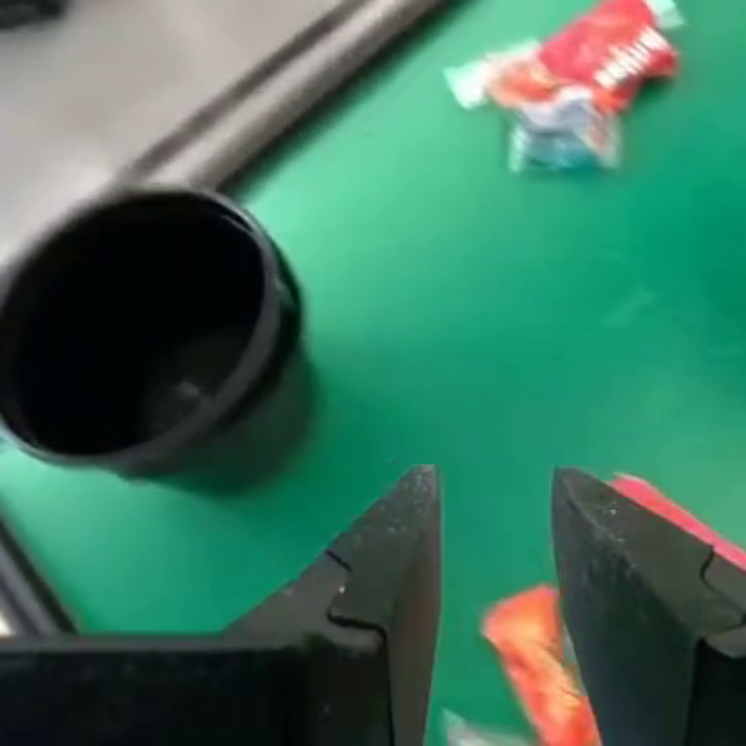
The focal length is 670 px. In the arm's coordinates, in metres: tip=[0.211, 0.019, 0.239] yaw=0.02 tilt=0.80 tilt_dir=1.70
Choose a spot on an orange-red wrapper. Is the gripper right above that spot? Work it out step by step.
Orange-red wrapper: pixel (531, 647)
Where the gripper would land: (513, 629)
Gap right in the image: about 0.008 m
Gap up in the image: about -0.008 m
Image right, in the arm's axes = (cos(yaw), sin(yaw)) = (cos(0.02), sin(0.02)) = (1.000, 0.020)
Image up, in the arm's axes = (-sin(yaw), cos(yaw)) = (-0.020, 1.000)
Move = gap right * image right + gap up * image up = 0.008 * (1.000, 0.020) + (-0.008) * (-0.020, 1.000) = (0.008, -0.008) m
Target = tip + move = (0.211, 0.019) + (0.008, -0.008) = (0.219, 0.011) m
Length of the move = sqrt(0.008^2 + (-0.008)^2) = 0.011 m
Lined up (within 0.02 m)? 0.011 < 0.02, so yes
